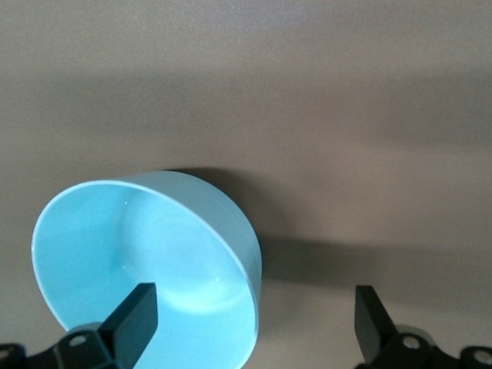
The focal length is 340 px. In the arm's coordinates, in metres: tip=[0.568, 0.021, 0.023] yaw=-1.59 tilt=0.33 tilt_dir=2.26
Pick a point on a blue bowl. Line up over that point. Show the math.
Blue bowl: pixel (163, 228)
Going straight down, the gripper lands at: (274, 260)
Offset right in the picture ≈ -0.066 m
Offset up in the picture ≈ 0.014 m
Picture right, in the arm's axes = (cos(yaw), sin(yaw)) = (cos(-1.59), sin(-1.59)) = (-0.019, -1.000)
Picture up, in the arm's axes = (-sin(yaw), cos(yaw)) = (1.000, -0.019)
Move = offset right × picture right + offset up × picture up = -0.066 × (-0.019, -1.000) + 0.014 × (1.000, -0.019) = (0.015, 0.066) m
New position = tip + move = (0.568, 0.021) + (0.015, 0.066) = (0.583, 0.087) m
Length of the move = √(0.015² + 0.066²) = 0.068 m
Lined up before moving (within 0.02 m)? 0.068 ≥ 0.02, so no
